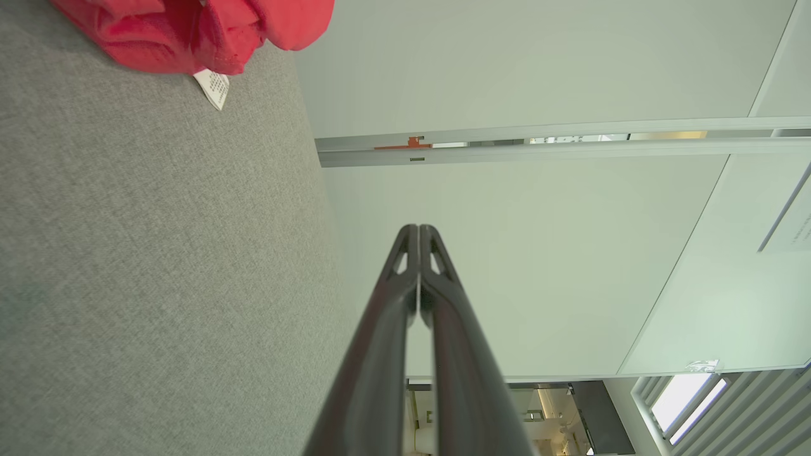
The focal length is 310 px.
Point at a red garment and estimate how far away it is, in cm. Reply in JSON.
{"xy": [161, 35], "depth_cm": 13.4}
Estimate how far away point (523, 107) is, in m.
0.664
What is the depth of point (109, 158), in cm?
13.8
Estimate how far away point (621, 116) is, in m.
0.664
